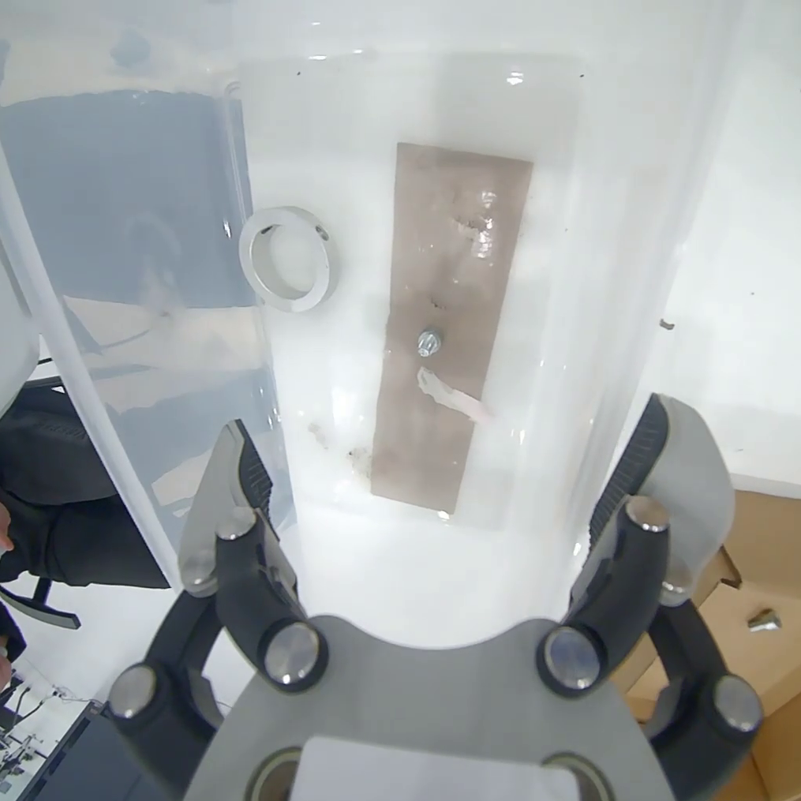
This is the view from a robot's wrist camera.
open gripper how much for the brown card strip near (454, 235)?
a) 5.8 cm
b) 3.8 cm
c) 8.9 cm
a)
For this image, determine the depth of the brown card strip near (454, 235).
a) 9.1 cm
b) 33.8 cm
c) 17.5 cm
c)
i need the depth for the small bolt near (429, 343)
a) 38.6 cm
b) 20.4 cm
b)
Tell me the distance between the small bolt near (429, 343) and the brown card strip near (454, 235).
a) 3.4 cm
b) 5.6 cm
b)
